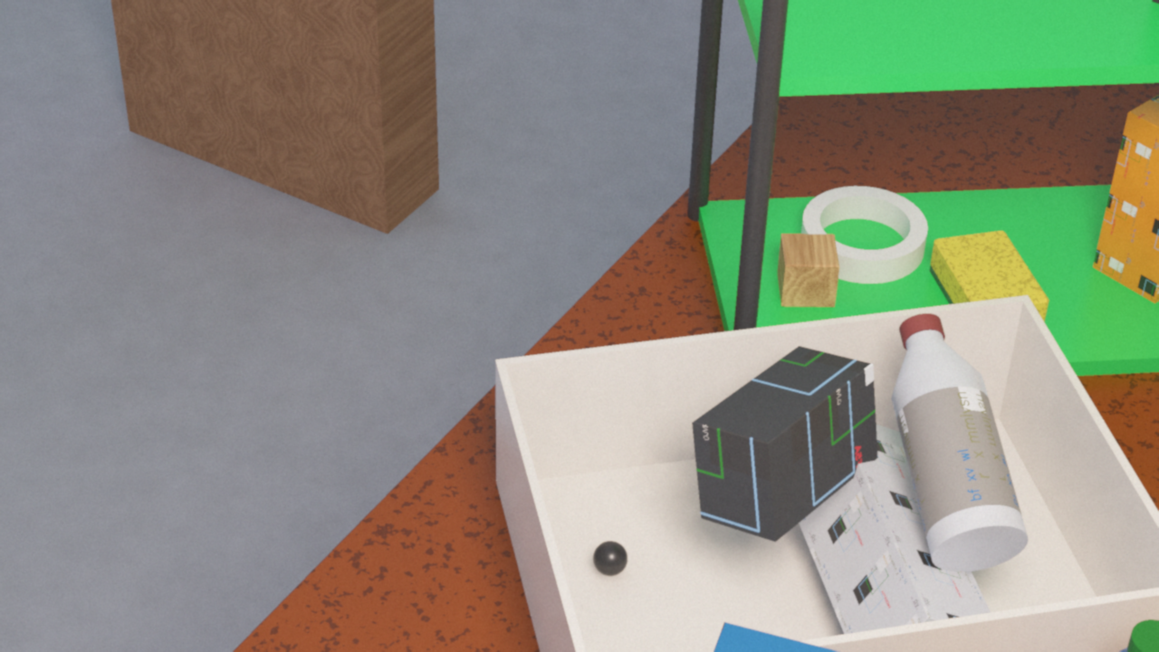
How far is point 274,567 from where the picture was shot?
267.0 centimetres

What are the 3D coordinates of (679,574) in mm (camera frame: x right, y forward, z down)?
(71, 1450, 176)

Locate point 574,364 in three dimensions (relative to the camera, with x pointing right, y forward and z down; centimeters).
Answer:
(-0.4, 145.6, 2.7)

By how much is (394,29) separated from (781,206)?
1.37 meters

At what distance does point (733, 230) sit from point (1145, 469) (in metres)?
0.40

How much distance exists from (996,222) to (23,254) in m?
1.86

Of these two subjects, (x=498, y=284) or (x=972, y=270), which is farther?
(x=498, y=284)

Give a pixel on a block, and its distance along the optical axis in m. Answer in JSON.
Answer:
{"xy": [808, 270], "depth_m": 1.641}

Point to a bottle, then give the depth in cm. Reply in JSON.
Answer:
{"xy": [954, 454], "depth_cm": 134.4}

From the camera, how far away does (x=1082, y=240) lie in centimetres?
174.4

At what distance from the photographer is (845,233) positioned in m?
1.75

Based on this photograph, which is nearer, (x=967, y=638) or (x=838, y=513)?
(x=967, y=638)

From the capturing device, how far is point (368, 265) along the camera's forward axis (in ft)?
10.39

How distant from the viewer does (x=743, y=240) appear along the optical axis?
1.50m

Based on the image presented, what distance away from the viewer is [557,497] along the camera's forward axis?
150.7 cm

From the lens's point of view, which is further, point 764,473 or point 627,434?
point 627,434

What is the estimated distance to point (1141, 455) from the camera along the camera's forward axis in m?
1.56

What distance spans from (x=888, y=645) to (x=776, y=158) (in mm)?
689

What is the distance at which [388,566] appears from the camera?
4.771 ft
